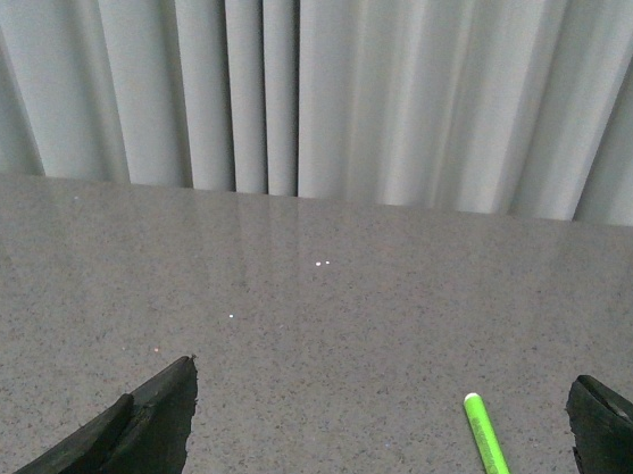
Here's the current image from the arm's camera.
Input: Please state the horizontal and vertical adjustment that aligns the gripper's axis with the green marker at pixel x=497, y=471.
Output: Aligning the claw with the green marker at pixel x=497, y=471 in the gripper's own frame takes 102mm right and 204mm down.
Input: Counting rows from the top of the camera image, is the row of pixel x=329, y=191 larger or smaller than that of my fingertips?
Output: The row number is smaller for pixel x=329, y=191.
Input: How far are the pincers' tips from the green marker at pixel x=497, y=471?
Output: The fingertips are 262mm from the green marker at pixel x=497, y=471.
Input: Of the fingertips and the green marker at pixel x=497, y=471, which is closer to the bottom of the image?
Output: The green marker at pixel x=497, y=471 is nearer the bottom of the image than the fingertips.
